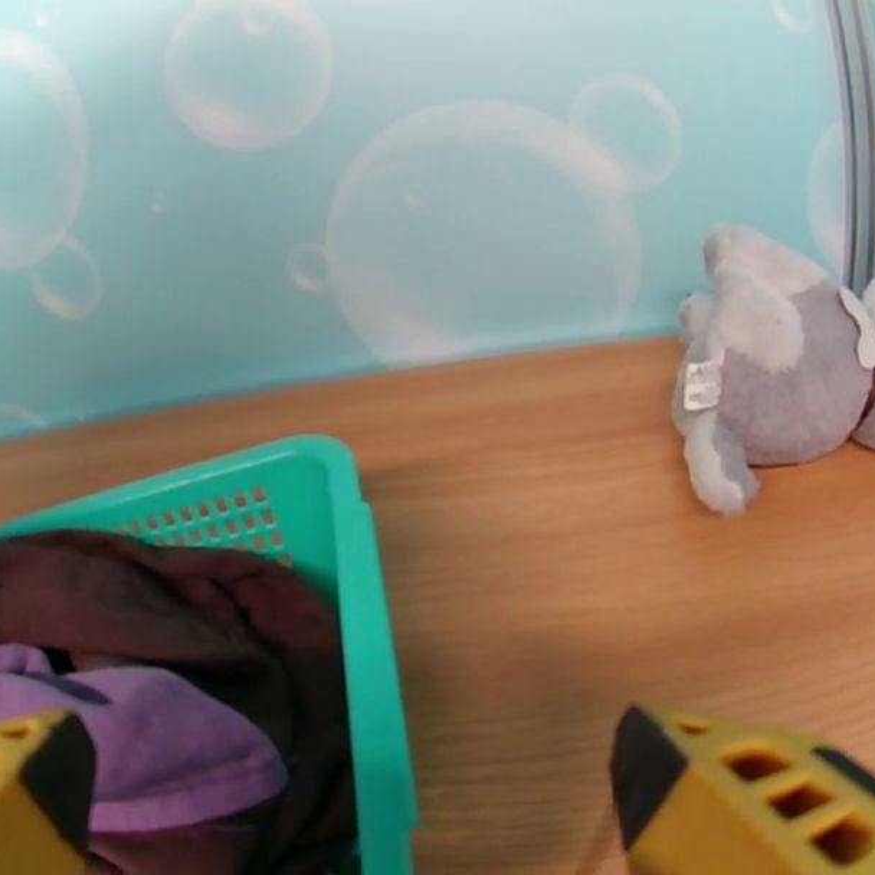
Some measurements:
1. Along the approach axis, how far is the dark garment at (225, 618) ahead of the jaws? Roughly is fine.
The dark garment at (225, 618): 15 cm.
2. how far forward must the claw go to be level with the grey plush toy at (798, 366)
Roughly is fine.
19 cm in the pointing direction.
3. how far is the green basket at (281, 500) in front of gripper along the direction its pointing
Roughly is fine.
It's 20 cm.
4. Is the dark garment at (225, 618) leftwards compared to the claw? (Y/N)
Y.
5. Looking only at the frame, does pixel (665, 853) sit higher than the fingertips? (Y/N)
N.
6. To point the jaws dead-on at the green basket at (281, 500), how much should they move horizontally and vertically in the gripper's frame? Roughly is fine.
Shift 4 cm left and 7 cm down.
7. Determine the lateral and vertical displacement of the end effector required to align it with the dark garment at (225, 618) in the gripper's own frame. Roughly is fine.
It's 6 cm left and 11 cm down in the gripper's frame.
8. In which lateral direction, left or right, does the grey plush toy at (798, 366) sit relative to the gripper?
Right, judging by the image.
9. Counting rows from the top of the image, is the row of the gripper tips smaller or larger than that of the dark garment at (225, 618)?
The row number is larger for the gripper tips.
